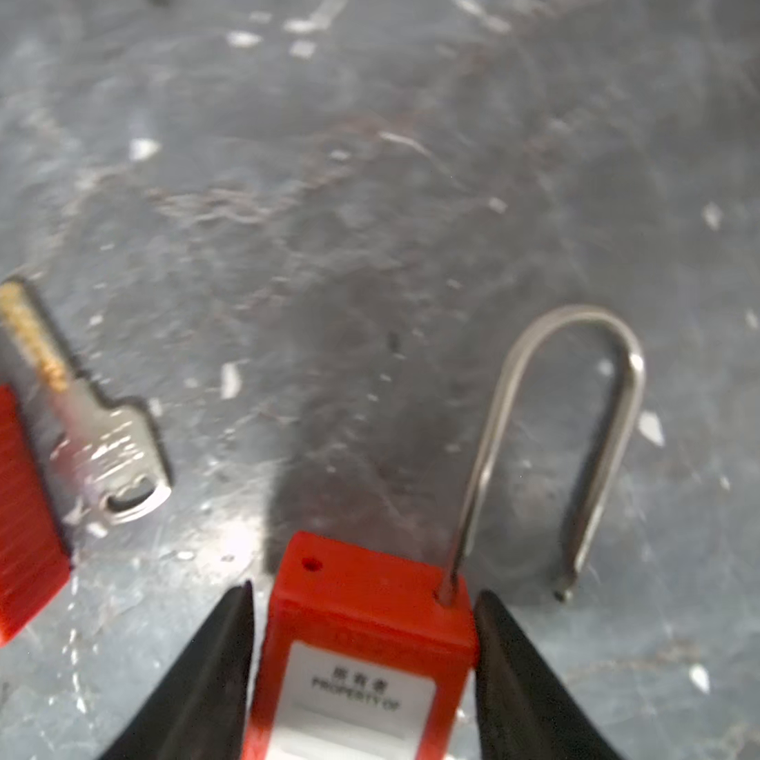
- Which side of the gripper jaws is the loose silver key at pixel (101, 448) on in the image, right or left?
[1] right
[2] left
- 2
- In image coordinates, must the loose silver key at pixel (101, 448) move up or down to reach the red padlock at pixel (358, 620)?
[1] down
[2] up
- 1
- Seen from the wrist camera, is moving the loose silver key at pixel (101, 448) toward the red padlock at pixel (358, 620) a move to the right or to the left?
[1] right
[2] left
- 1
